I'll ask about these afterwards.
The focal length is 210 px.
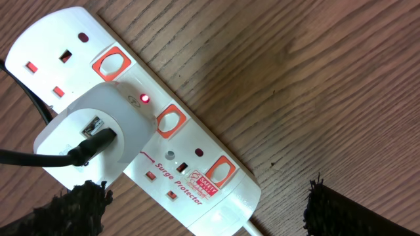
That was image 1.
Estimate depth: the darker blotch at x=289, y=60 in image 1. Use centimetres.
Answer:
Around 16.7 cm.
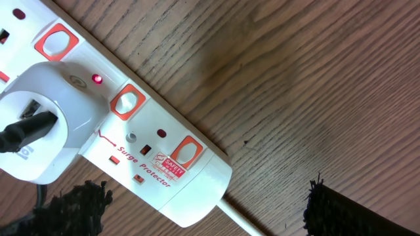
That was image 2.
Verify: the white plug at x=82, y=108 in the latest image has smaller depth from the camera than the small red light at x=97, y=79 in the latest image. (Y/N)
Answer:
Y.
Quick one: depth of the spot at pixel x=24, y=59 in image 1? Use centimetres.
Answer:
Around 13.8 cm.
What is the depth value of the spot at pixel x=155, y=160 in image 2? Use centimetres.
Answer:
Around 15.3 cm.
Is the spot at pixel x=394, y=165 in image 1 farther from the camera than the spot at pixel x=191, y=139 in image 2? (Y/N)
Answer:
Y.
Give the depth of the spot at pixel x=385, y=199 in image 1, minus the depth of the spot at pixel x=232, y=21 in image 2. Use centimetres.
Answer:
4.5 cm.
